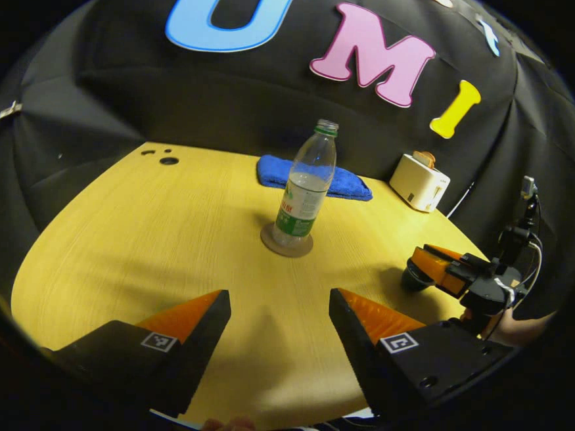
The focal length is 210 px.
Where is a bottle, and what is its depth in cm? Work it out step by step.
Pixel: (309, 177)
Edge pixels: (289, 177), (327, 190)
Size in the image = sqrt((327 - 289)^2 + (190 - 177)^2) = 40 px
Actual size ≈ 5.9 cm
Depth = focal length * actual size / size in the image = 210 * 5.9 / 40 = 31.0 cm
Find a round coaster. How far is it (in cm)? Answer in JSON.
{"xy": [300, 249], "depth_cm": 36.6}
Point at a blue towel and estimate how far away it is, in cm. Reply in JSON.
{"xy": [347, 186], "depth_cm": 57.9}
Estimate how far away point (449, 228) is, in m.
0.61
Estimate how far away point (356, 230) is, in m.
0.47
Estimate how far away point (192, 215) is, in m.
0.37
